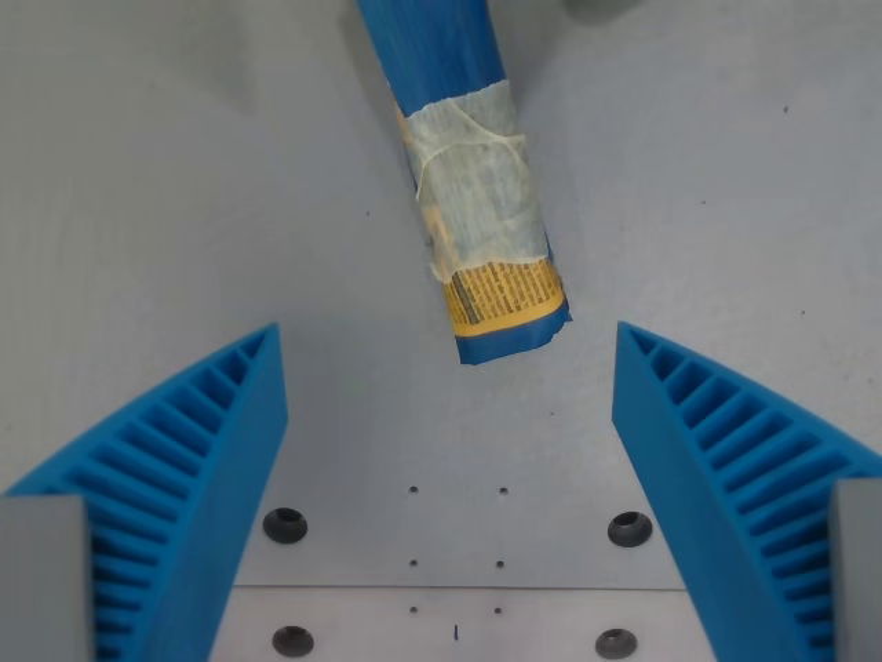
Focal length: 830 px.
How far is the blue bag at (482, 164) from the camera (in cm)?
26.2
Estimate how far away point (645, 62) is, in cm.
26.8
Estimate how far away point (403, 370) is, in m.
0.314
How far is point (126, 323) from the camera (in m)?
0.305
